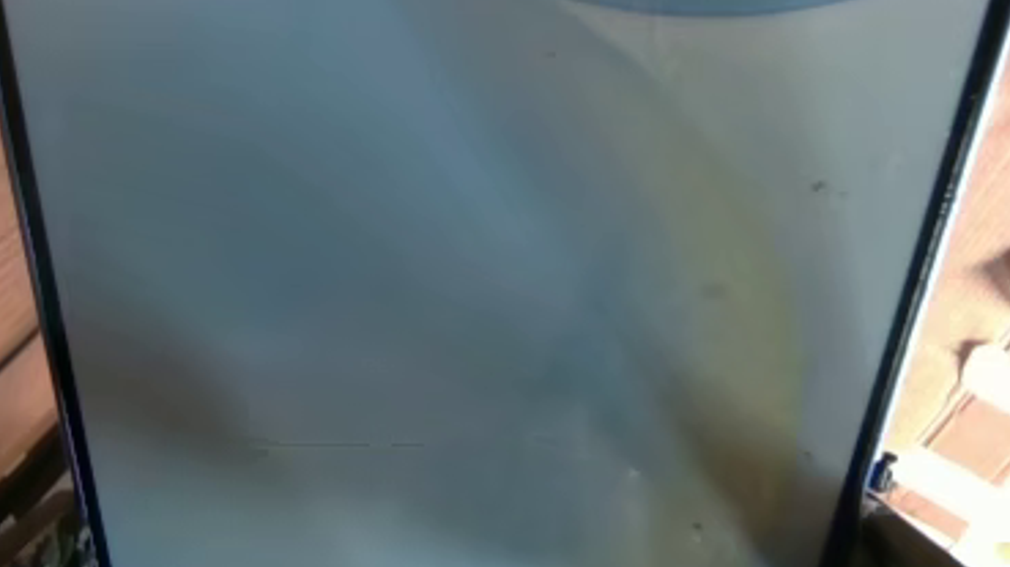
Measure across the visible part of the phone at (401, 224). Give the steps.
Real size ≈ 7.5 cm
Edges: (26, 224), (940, 224)
Size in pixels = 940 − 26 = 914 px
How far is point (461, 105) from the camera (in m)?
0.069
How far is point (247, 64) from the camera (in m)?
0.068
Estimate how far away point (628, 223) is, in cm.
7.2
